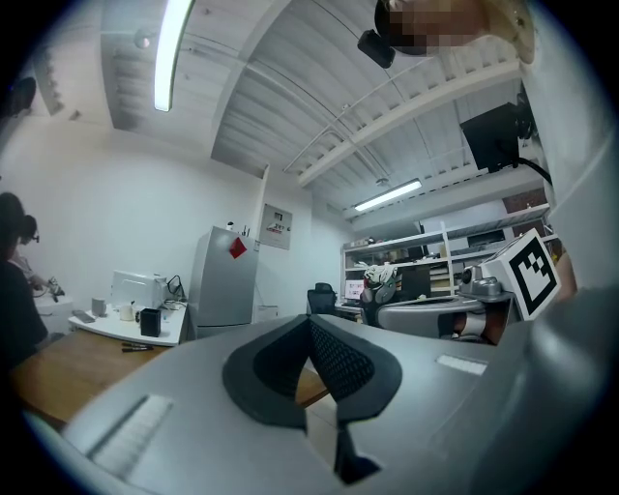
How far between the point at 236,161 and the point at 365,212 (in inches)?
120.42

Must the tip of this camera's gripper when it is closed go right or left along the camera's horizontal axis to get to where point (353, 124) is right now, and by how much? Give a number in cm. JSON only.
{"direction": "right", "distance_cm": 52.8}

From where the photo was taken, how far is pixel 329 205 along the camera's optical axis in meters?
3.30

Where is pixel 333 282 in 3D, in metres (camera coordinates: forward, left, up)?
(2.952, -0.484, -0.757)

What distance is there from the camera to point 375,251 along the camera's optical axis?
3.11 m

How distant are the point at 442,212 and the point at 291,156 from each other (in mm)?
3222

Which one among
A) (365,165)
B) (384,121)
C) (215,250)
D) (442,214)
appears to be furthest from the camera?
(442,214)

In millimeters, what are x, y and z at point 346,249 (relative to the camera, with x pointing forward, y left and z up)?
(3156, -814, -78)

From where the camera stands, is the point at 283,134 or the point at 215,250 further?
the point at 283,134

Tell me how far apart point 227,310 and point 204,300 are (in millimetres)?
227

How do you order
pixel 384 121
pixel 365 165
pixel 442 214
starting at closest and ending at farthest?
1. pixel 384 121
2. pixel 365 165
3. pixel 442 214

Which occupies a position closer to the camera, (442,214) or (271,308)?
(271,308)

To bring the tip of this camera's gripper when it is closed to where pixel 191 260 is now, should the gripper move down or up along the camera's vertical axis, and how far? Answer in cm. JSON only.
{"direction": "down", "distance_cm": 11.2}

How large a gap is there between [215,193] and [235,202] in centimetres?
30.3

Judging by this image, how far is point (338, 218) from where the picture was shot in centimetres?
344.3

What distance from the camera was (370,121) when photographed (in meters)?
1.36

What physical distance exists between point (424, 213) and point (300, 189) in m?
2.61

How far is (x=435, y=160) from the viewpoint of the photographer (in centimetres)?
169.4

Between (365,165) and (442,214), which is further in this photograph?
(442,214)

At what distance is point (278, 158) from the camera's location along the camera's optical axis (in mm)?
2050

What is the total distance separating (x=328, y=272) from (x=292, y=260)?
1.06 meters

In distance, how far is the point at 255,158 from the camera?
6.626ft

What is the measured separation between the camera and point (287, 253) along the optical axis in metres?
2.08

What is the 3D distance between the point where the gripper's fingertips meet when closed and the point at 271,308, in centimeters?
188.0

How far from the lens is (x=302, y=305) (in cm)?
209.1

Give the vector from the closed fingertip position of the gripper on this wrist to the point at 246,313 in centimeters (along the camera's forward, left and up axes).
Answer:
(113.5, 61.0, -58.5)

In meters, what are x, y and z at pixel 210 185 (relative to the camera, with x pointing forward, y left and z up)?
(1.669, 1.347, 0.833)
